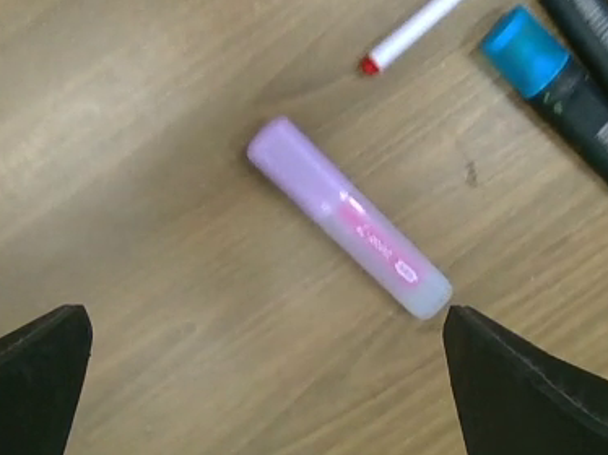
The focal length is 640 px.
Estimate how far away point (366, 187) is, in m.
0.298
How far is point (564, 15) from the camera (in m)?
0.283
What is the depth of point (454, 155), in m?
0.300
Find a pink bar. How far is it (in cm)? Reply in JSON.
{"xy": [348, 220], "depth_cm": 28.2}
